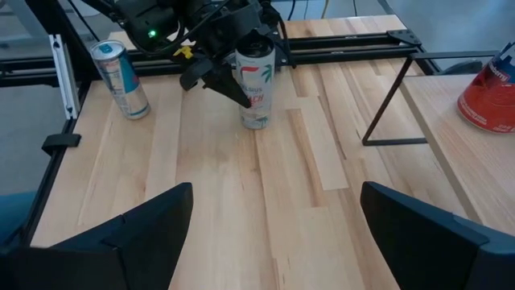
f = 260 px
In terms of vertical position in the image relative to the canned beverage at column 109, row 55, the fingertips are further down.
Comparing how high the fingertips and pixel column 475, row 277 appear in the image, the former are higher.
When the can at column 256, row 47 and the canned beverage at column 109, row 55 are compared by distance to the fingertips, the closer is the can.
